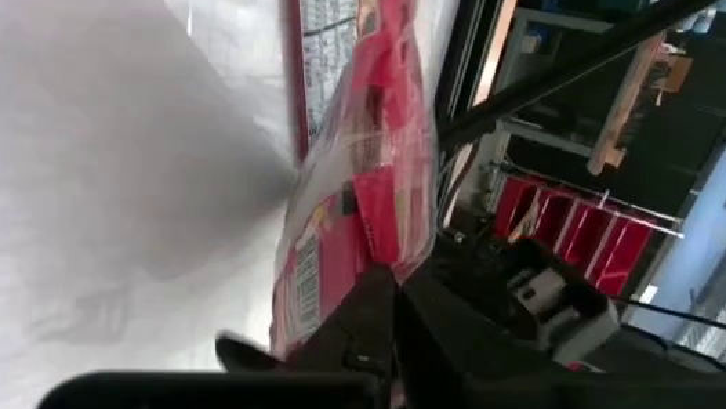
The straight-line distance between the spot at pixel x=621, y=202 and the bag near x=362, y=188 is 3.74 metres.
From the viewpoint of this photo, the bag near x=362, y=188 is 0.11 metres away.
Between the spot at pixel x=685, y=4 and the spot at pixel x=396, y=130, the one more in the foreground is the spot at pixel x=396, y=130.
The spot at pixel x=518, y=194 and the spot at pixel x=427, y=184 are 3.45 metres apart.
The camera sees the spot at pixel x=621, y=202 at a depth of 3.34 metres.
